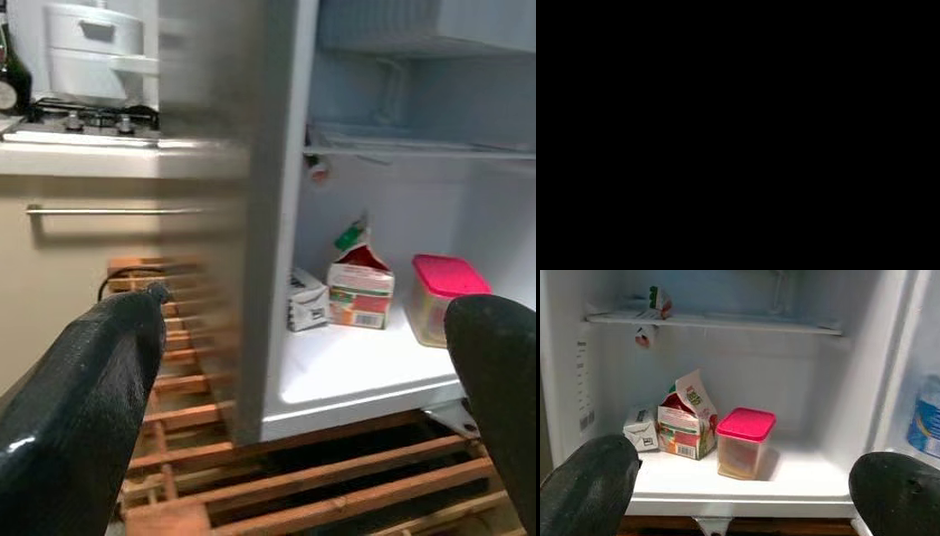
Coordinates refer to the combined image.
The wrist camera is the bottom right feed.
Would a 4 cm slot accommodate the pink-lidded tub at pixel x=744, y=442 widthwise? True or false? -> false
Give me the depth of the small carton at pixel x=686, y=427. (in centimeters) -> 48 cm
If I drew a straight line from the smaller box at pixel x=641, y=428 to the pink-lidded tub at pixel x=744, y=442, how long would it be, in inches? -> 6 in
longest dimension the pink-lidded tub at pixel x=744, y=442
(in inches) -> 4 in
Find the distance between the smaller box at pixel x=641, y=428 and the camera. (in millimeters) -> 489 mm
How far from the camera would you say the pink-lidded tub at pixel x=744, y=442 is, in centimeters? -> 44 cm
